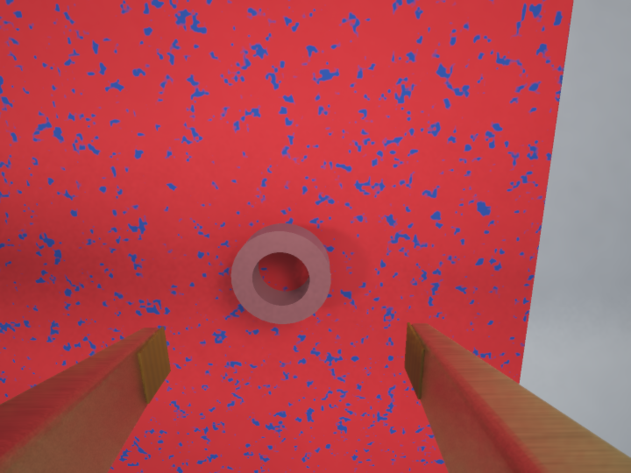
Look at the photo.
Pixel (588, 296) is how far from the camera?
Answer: 1.028 m
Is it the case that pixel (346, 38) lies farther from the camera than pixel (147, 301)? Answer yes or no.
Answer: no
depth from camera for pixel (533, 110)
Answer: 0.167 m
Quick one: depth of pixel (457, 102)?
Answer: 0.166 m
